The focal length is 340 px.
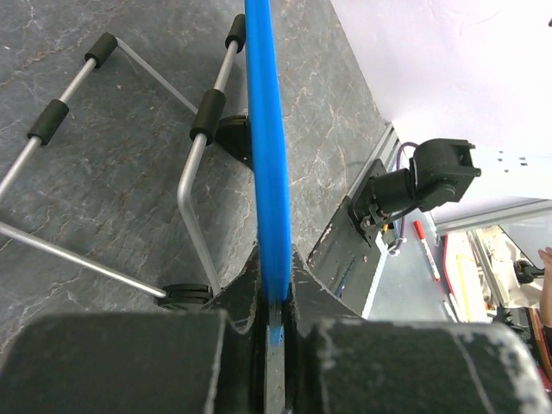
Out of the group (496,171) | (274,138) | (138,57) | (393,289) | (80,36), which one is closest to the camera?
(274,138)

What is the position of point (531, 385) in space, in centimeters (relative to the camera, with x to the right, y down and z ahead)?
(2.3, 1.6, 3.0)

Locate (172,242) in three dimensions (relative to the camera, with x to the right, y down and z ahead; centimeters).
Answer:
(-7.6, 2.5, 23.7)

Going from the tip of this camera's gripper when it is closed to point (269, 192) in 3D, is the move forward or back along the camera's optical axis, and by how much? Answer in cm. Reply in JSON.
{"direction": "back", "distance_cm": 7.1}

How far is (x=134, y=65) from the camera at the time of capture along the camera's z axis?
25.0cm

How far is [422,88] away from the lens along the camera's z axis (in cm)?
71.3

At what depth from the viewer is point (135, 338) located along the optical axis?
3.3 cm

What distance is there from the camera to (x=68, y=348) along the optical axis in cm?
3.2

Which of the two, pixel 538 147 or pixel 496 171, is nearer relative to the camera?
pixel 496 171

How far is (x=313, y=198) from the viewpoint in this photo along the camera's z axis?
41.0 centimetres

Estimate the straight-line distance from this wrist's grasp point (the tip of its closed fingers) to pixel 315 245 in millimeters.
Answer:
244

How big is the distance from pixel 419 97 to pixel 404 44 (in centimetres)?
11.6

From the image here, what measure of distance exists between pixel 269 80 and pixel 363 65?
720mm

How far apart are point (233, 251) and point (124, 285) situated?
0.317 feet

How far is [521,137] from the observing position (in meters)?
0.703

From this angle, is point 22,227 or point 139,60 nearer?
point 22,227

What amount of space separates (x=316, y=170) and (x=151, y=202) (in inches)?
9.74

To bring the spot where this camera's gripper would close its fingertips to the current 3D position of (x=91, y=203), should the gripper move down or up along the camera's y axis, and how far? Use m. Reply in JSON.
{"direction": "up", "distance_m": 0.022}

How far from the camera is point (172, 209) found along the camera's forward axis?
24.5cm

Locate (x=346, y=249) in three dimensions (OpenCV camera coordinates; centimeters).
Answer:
(8.4, 5.4, 43.8)

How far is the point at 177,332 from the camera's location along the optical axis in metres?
0.038

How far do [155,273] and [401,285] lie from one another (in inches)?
17.65

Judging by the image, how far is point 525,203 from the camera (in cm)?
74.6

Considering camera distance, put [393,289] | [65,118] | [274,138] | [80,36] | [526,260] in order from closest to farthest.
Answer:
[274,138], [65,118], [80,36], [393,289], [526,260]

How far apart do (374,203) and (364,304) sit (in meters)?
0.159

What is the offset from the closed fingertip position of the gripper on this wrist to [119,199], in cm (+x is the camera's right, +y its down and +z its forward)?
(-10.1, -2.5, 6.5)

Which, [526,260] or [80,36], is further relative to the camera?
[526,260]
